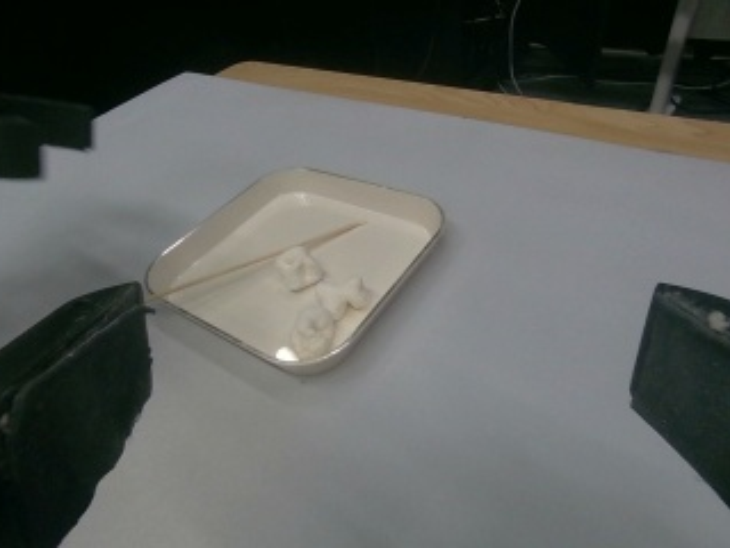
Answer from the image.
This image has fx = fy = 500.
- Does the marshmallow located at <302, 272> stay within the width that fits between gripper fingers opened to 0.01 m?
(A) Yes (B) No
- B
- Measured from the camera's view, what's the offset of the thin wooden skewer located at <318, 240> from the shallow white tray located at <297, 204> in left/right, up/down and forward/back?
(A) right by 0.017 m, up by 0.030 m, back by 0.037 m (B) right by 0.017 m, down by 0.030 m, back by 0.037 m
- B
